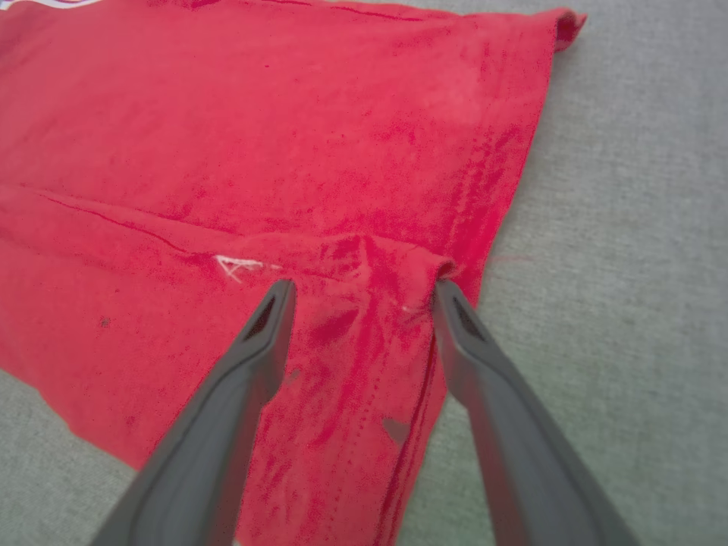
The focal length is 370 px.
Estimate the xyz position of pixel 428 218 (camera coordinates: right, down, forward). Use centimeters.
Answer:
(2.3, -2.0, 13.4)

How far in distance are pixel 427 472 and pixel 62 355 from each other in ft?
0.48

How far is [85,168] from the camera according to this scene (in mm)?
183

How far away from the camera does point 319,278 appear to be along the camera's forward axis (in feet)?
0.43

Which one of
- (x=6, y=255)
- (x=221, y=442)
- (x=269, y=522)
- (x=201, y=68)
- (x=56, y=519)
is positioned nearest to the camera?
(x=221, y=442)

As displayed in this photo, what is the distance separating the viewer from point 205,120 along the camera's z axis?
18.2cm

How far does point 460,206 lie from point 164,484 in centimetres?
11.6

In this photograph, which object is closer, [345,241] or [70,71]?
[345,241]

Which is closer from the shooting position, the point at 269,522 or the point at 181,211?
the point at 269,522

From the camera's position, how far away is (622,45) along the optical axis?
0.16 metres

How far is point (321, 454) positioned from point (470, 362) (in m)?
0.06

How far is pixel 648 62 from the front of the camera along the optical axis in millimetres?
155

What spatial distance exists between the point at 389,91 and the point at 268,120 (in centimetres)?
5.8

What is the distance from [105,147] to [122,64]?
0.07 meters

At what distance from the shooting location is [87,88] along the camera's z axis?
21.3 cm

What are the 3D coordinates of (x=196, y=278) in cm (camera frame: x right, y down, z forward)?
(-6.5, 0.2, 14.2)

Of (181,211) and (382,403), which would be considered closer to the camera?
(382,403)

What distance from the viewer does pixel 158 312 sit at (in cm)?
14.1

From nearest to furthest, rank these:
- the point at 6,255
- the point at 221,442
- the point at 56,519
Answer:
the point at 221,442 < the point at 56,519 < the point at 6,255

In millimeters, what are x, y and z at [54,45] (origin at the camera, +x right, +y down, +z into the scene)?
(-219, -160, 246)

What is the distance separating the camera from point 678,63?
0.499ft

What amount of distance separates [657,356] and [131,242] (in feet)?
0.64

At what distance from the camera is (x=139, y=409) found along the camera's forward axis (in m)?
0.13
